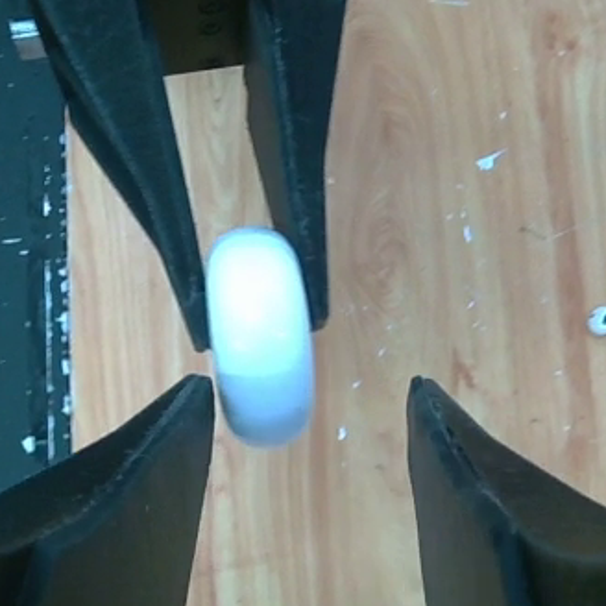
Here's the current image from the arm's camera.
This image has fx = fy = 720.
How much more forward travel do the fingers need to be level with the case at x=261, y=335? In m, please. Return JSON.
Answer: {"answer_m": 0.009}
